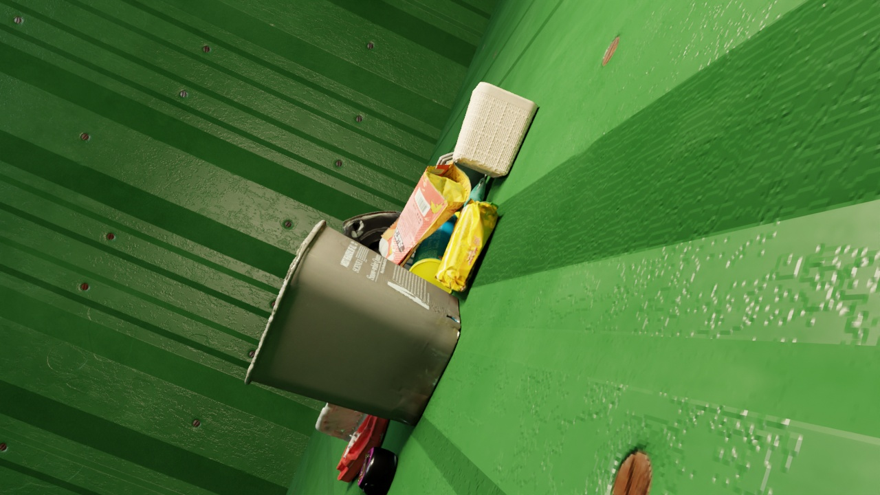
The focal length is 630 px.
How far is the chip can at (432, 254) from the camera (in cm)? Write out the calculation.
Opposite edges: (453, 216), (449, 292)
Physical size across the view ≈ 12.5 cm
Size in pixels = √((453 - 449)² + (292 - 216)²) = 76 px
Depth = focal length × physical size / size in pixels = 630 × 12.5 / 76 = 103.6 cm
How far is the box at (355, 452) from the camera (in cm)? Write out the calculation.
Opposite edges: (357, 411), (338, 480)
Physical size across the view ≈ 11.9 cm
Size in pixels = √((357 - 338)² + (480 - 411)²) = 72 px
Depth = focal length × physical size / size in pixels = 630 × 11.9 / 72 = 104.1 cm
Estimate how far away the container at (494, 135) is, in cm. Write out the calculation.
Opposite edges: (508, 91), (475, 171)
Physical size across the view ≈ 12.7 cm
Size in pixels = √((508 - 475)² + (171 - 91)²) = 87 px
Depth = focal length × physical size / size in pixels = 630 × 12.7 / 87 = 92.0 cm
